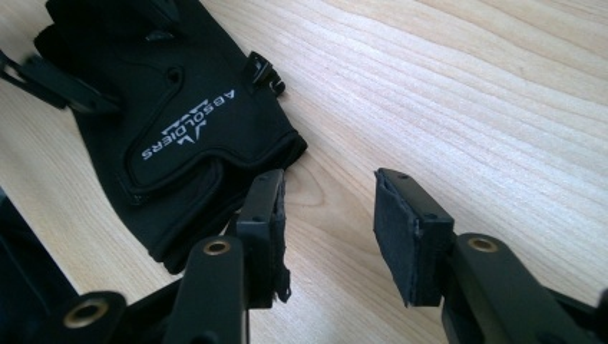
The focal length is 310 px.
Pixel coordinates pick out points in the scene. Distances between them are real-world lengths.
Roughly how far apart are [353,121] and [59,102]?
0.469ft

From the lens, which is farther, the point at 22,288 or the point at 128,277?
the point at 22,288

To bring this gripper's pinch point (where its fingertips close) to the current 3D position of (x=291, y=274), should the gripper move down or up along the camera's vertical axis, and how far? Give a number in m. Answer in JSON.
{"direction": "down", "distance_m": 0.040}

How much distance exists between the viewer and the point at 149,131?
0.491ft

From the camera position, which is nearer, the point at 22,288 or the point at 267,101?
the point at 267,101

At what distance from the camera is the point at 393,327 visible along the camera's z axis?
12.6 centimetres

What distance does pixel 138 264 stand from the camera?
16.1 centimetres

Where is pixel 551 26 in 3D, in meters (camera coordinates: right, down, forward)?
(0.116, -0.068, 0.145)

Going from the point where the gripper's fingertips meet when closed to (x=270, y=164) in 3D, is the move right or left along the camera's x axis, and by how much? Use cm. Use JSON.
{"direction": "left", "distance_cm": 2.4}

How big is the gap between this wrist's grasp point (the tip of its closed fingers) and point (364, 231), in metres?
0.038

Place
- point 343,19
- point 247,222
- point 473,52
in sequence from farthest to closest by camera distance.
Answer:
point 343,19, point 473,52, point 247,222

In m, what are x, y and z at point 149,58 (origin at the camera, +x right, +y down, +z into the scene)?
(-0.084, -0.062, 0.169)

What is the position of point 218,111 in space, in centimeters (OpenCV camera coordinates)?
(-3.9, -2.8, 14.5)

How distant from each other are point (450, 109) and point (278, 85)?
0.086 m

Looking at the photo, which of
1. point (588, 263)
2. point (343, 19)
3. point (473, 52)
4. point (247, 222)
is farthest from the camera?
point (343, 19)

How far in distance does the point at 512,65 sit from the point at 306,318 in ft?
0.489

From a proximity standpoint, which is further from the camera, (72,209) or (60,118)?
(60,118)

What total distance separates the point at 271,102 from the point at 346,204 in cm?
5.9

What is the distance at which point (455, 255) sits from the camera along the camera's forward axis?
2.69 inches

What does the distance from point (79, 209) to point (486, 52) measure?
9.24 inches

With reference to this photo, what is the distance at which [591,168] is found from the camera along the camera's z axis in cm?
12.5

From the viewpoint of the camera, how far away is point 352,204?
0.143m

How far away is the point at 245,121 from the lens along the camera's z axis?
5.68 inches

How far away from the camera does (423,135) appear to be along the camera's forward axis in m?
0.145

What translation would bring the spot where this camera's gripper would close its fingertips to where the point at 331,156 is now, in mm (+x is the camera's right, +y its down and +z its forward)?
(5, -14, 40)

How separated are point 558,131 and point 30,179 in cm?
29.0

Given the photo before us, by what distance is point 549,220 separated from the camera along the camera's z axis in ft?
0.406
